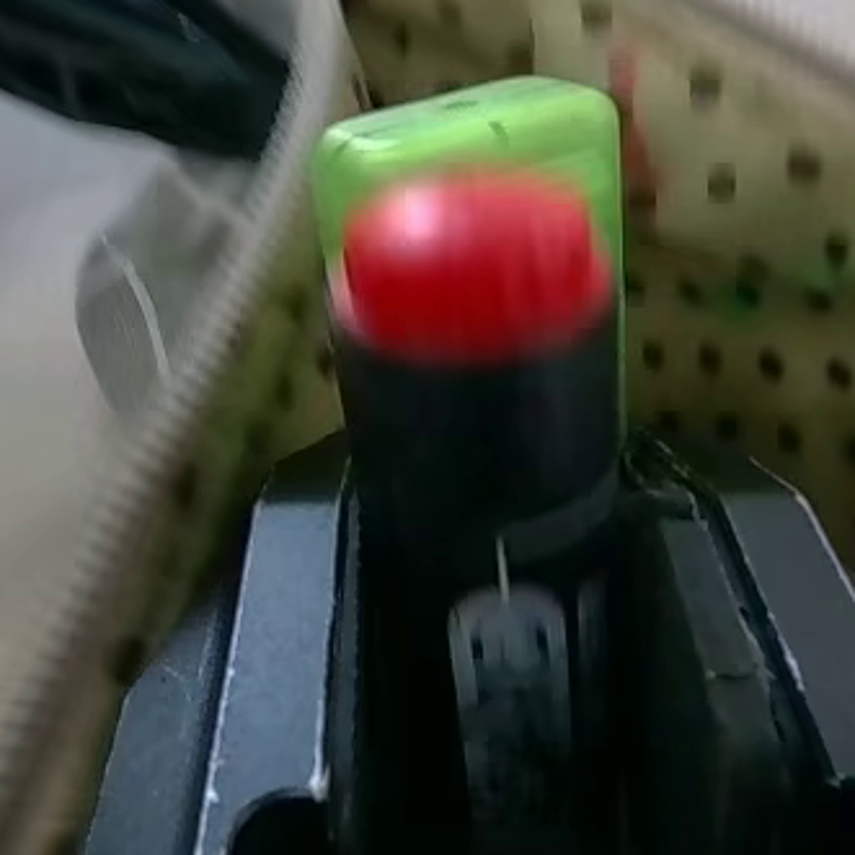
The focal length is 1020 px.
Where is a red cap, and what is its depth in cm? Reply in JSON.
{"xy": [466, 267], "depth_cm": 6.4}
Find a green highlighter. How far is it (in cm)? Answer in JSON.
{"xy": [546, 125], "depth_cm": 7.5}
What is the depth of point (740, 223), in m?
0.106
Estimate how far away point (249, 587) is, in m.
0.067
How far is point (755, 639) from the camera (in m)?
0.063
